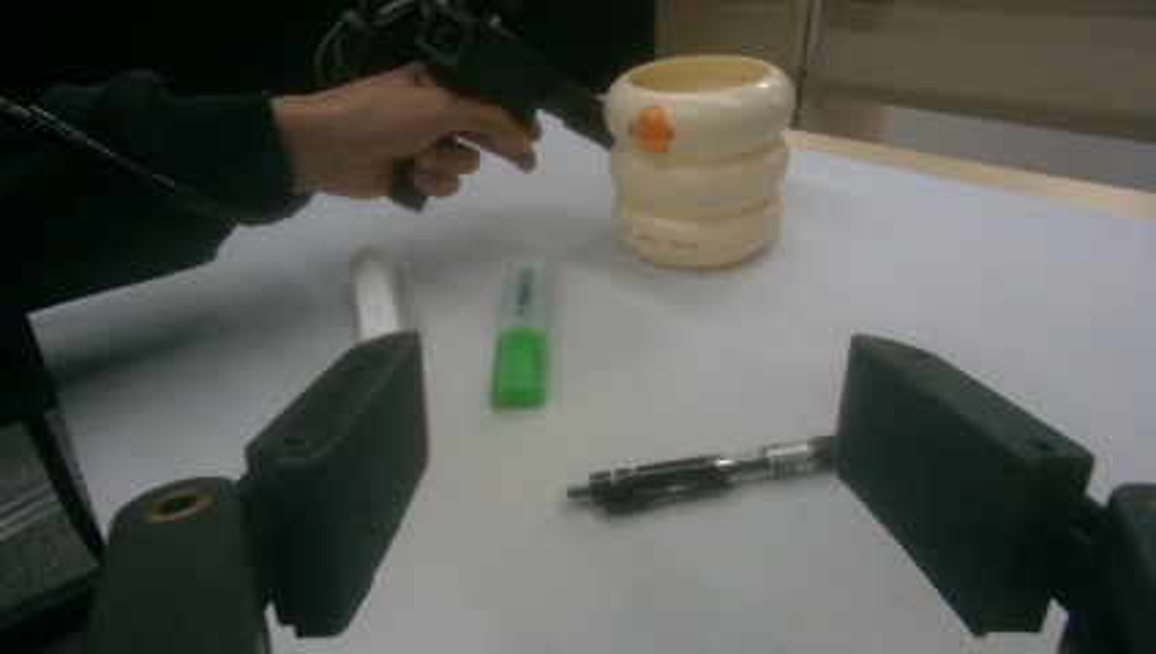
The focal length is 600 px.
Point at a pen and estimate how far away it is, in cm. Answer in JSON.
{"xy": [628, 489], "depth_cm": 21.5}
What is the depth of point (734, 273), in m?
0.340
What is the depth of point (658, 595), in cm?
19.1
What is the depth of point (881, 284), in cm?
31.9
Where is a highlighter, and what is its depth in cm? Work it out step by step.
Pixel: (519, 352)
Endpoints: (499, 332), (545, 336)
Size in the image = sqrt((545 - 499)**2 + (336 - 332)**2) = 46 px
Actual size ~ 2.3 cm
Depth = focal length * actual size / size in the image = 600 * 2.3 / 46 = 30.0 cm
